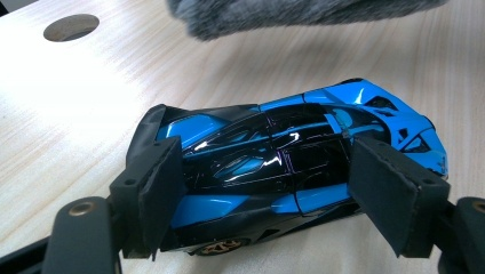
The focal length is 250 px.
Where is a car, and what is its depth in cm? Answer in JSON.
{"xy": [267, 151], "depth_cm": 9.3}
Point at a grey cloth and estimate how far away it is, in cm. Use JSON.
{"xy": [257, 14], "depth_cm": 14.4}
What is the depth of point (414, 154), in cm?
9.6
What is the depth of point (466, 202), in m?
0.062
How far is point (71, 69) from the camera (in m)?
0.197
